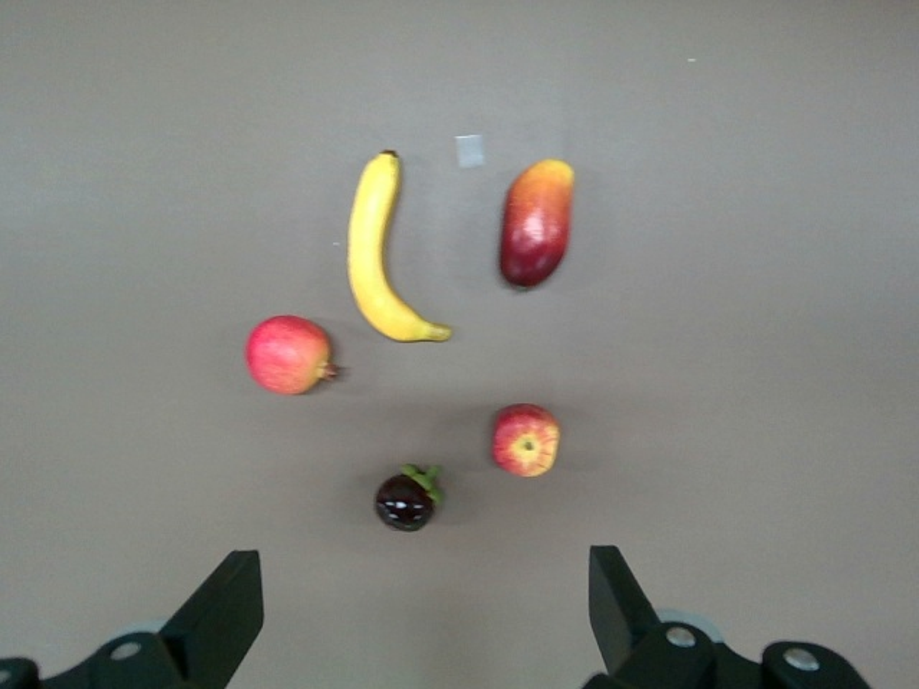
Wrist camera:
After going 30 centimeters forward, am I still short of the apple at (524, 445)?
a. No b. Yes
b
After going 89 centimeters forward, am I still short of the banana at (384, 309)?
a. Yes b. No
b
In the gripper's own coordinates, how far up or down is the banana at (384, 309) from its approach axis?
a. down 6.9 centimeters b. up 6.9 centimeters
b
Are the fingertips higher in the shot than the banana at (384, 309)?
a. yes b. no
b
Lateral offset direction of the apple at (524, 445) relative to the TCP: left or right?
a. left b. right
b
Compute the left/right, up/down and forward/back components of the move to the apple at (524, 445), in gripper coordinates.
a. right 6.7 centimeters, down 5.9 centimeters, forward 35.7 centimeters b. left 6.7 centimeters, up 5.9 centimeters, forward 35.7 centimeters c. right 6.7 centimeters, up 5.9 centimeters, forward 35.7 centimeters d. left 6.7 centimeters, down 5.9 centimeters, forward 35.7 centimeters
a
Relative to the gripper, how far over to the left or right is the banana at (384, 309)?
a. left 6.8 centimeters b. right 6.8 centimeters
a
